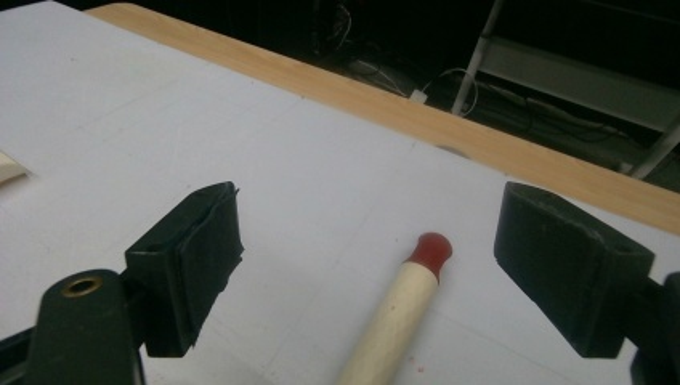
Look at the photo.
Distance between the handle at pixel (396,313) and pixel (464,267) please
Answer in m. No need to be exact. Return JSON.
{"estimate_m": 0.07}
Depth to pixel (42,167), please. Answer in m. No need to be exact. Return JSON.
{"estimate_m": 0.25}
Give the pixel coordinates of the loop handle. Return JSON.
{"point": null}
